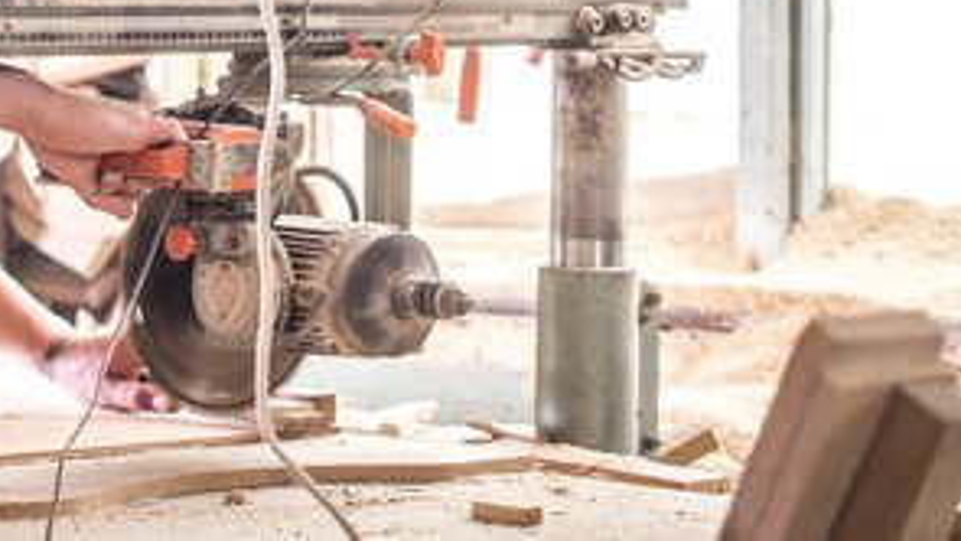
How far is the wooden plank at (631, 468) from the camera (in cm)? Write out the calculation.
Edge pixels: (531, 454), (731, 487)
Real size ≈ 18.5 cm
Size in pixels = √((731 - 531)² + (487 - 454)²) = 203 px
Focal length ≈ 2670 px
Distance = focal length · real size / size in pixels = 2670 · 18.5 / 203 = 243.3 cm
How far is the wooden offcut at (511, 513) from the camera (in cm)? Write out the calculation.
Edge pixels: (469, 510), (544, 517)
Real size ≈ 5.9 cm
Size in pixels = √((544 - 469)² + (517 - 510)²) = 75 px
Distance = focal length · real size / size in pixels = 2670 · 5.9 / 75 = 210.0 cm
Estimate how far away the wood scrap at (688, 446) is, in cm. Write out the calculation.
Edge pixels: (657, 460), (716, 432)
Real size ≈ 6.6 cm
Size in pixels = √((716 - 657)² + (460 - 432)²) = 65 px
Distance = focal length · real size / size in pixels = 2670 · 6.6 / 65 = 271.1 cm
